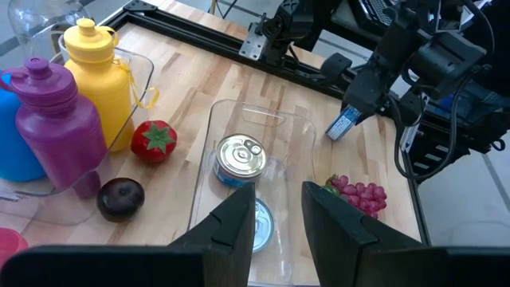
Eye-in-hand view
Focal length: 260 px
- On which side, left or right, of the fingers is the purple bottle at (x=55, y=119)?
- Left.
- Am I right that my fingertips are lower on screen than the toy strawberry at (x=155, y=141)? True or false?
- True.
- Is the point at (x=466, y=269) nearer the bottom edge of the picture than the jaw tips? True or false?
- True.
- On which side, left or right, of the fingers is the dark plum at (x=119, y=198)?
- Left.
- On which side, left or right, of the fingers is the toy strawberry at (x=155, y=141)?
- Left.
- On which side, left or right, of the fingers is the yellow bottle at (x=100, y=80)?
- Left.
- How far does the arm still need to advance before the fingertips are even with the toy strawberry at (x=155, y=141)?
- 26.1cm.
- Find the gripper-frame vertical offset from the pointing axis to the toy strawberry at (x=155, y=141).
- Down: 6.7cm.
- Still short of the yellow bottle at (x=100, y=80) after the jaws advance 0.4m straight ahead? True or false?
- False.
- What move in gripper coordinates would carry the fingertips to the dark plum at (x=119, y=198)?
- Left: 18.2cm, down: 11.5cm and forward: 18.2cm.
